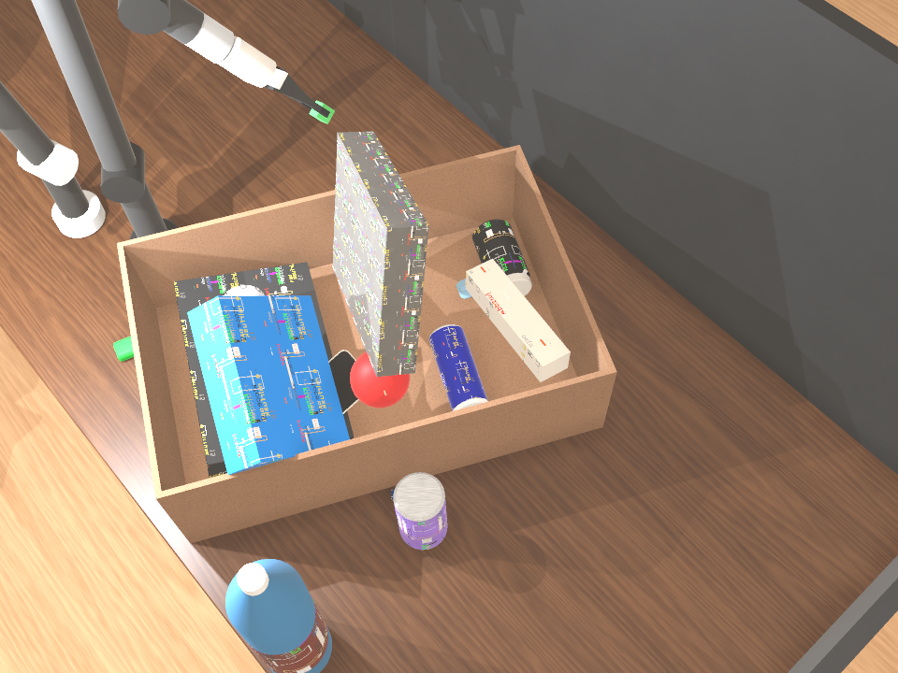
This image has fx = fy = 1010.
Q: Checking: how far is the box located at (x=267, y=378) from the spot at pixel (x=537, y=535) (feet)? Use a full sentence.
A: The real-world distance between the box located at (x=267, y=378) and the spot at pixel (x=537, y=535) is approximately 1.4 ft.
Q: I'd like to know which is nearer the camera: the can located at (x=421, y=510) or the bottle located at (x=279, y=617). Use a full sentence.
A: The can located at (x=421, y=510) and the bottle located at (x=279, y=617) differ in depth, and the closer of them is the bottle.
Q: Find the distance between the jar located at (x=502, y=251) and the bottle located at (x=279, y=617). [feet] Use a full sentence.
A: As the crow flies, the jar located at (x=502, y=251) to the bottle located at (x=279, y=617) is 2.2 ft.
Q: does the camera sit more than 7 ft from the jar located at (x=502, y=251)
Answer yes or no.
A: no
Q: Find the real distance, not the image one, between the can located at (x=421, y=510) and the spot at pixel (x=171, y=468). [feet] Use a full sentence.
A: The distance of the can located at (x=421, y=510) from the spot at pixel (x=171, y=468) is about 1.1 ft.
